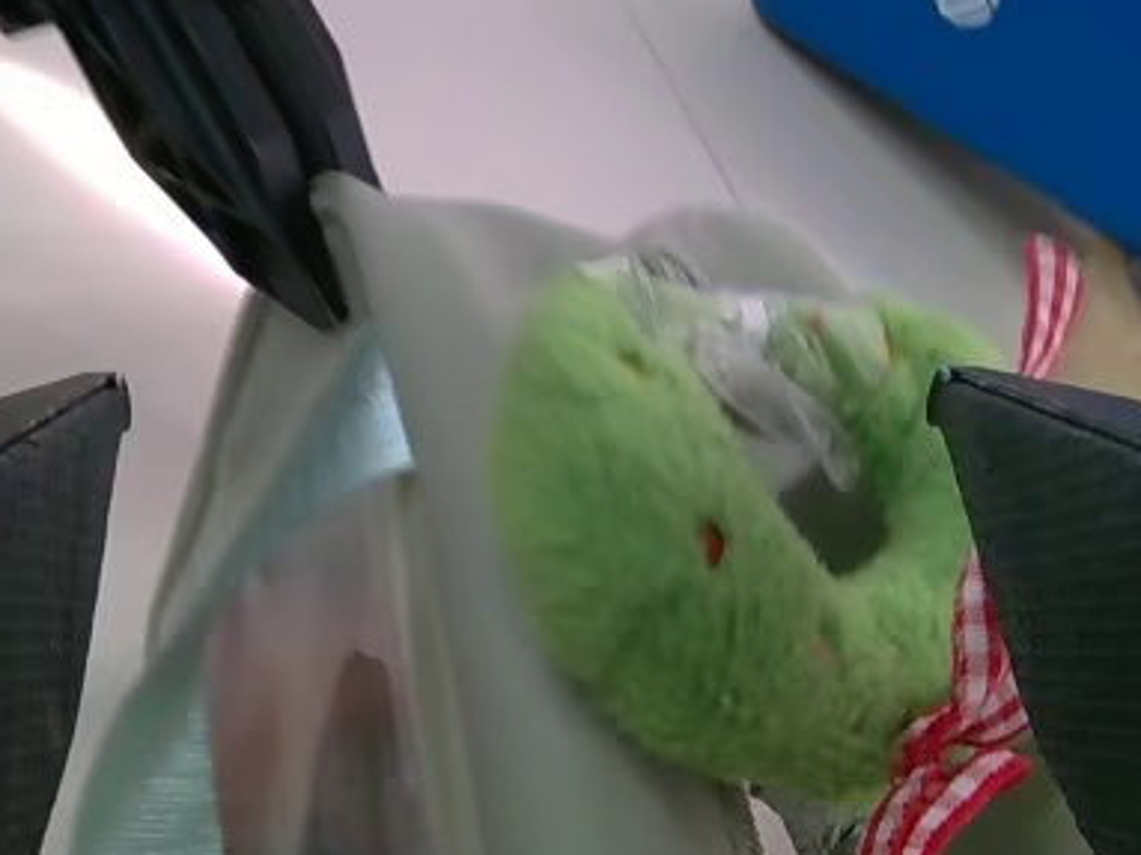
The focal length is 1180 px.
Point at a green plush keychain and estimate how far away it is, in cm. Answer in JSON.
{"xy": [761, 653], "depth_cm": 10.0}
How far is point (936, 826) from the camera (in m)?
0.103
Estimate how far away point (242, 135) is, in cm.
17.5
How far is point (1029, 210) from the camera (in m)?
0.573
